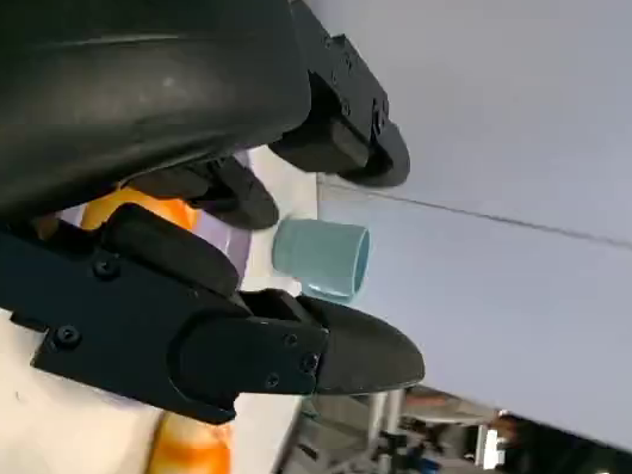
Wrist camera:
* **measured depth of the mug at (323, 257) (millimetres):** 481
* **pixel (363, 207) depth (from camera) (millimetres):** 588
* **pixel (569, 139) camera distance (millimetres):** 445
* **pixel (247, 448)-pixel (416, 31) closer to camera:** pixel (416, 31)
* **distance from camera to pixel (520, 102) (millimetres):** 445
